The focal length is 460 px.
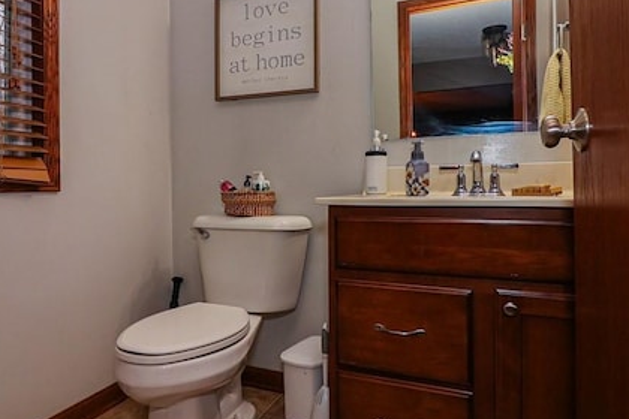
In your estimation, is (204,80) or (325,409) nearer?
(325,409)

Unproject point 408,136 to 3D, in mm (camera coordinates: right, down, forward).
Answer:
(348, -276, 1741)

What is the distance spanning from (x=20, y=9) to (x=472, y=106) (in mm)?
1578

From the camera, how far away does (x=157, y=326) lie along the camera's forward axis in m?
1.41

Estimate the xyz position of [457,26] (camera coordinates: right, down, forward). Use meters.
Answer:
(0.51, -0.67, 1.68)

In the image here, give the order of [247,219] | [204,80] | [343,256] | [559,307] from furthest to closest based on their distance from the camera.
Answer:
1. [204,80]
2. [247,219]
3. [343,256]
4. [559,307]

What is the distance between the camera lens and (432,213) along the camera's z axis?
1224 mm

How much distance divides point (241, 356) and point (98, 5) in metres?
1.42

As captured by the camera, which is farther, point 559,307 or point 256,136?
point 256,136

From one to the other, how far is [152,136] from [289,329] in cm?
104

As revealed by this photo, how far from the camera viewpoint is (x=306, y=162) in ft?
6.16

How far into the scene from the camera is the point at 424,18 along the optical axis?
1.71 m

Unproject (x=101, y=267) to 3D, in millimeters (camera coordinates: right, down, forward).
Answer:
(-838, 225, 1737)

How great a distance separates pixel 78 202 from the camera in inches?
64.4

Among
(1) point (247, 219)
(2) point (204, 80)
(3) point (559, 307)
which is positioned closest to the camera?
(3) point (559, 307)

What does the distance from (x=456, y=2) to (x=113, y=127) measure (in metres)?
1.39

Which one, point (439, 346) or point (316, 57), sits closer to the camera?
point (439, 346)

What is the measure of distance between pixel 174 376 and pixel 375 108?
118 centimetres

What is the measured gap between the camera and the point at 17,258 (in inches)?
55.6

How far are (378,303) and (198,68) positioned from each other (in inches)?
54.0

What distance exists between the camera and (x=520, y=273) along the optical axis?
45.4 inches

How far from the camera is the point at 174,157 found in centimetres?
209

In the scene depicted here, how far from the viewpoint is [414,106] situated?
5.68ft
